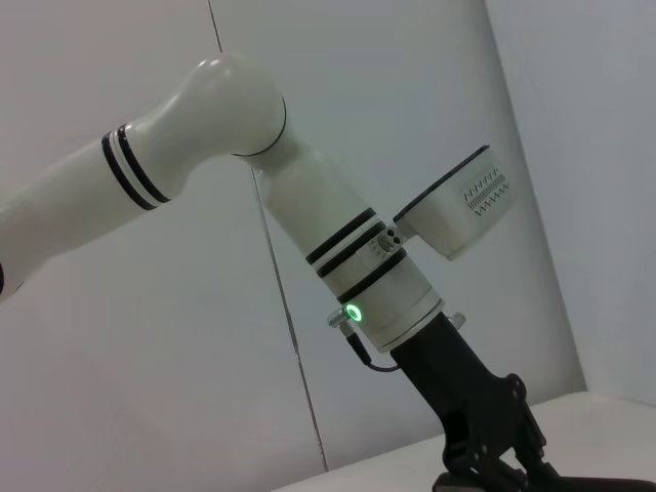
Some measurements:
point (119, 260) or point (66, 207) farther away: point (119, 260)
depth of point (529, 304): 86.4 centimeters
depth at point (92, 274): 76.6 centimeters
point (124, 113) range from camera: 77.4 centimeters
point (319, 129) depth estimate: 81.8 centimeters
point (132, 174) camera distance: 39.6 centimeters
